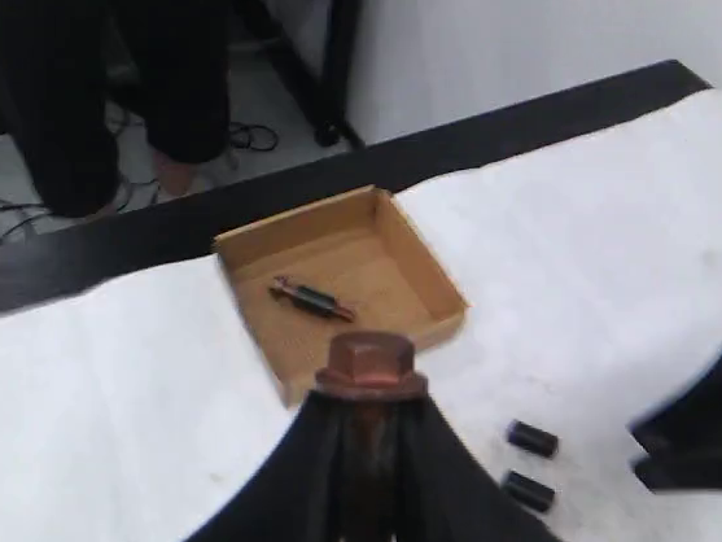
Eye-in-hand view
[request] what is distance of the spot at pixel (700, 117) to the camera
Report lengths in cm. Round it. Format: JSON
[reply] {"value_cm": 74}
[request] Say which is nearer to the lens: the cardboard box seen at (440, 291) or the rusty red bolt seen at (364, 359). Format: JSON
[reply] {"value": "rusty red bolt"}
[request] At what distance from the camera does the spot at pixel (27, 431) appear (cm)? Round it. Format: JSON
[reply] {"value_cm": 44}
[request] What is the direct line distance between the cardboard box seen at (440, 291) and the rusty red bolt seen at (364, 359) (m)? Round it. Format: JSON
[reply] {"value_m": 0.44}
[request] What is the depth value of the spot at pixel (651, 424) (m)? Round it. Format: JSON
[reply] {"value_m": 0.34}
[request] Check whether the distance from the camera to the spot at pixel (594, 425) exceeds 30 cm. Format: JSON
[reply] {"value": true}
